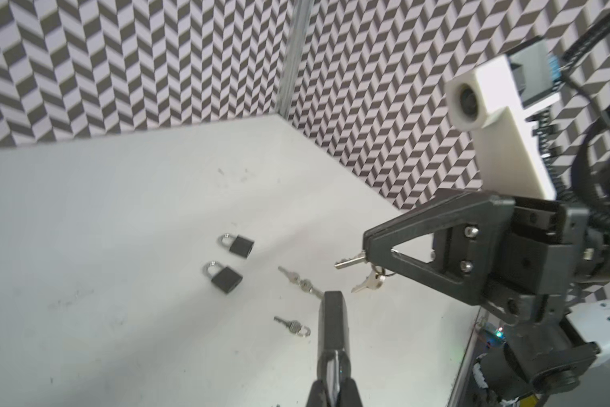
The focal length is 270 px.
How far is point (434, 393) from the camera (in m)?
0.381
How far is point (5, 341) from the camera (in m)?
0.264
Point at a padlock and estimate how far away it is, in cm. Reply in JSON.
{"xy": [226, 279], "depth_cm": 37.7}
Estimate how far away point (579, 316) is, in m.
0.326
